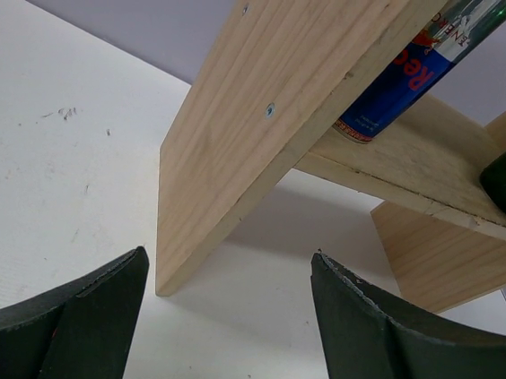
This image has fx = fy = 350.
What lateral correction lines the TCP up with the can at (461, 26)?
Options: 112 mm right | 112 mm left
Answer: 112 mm right
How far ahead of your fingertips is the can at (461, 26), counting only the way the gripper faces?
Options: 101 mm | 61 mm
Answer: 101 mm
